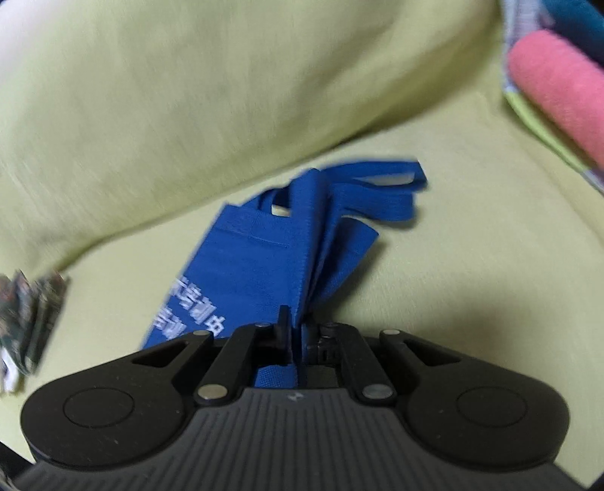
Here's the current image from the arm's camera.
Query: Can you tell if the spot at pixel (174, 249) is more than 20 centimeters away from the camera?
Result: Yes
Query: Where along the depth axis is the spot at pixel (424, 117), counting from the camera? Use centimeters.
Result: ~34.1 centimeters
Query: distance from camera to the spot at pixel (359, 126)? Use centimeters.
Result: ~34.4 centimeters
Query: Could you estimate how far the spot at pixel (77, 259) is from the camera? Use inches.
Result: ~21.9 inches
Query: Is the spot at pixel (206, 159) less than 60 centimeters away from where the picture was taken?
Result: Yes
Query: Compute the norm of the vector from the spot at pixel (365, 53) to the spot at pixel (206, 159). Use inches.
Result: ~10.1 inches
